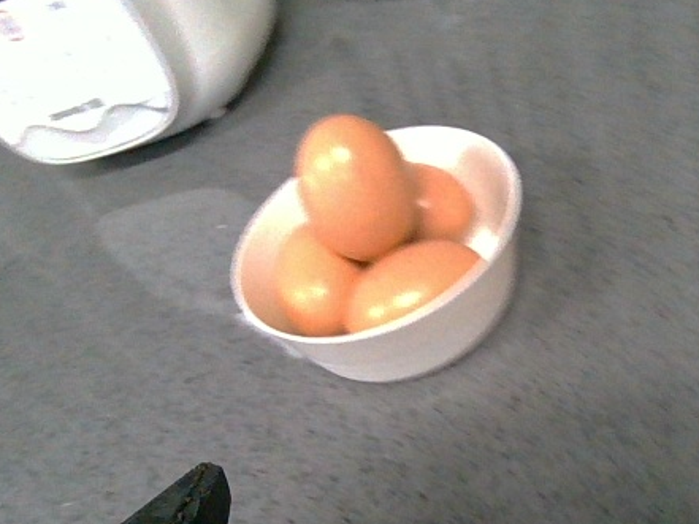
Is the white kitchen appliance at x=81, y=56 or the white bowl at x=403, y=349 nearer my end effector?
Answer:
The white bowl
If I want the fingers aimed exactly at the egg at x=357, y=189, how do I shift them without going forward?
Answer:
Left 3.0cm / up 0.5cm
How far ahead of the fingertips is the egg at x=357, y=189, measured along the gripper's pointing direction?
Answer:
~14.2cm
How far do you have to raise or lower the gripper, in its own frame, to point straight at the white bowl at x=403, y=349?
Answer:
Down 4.4cm
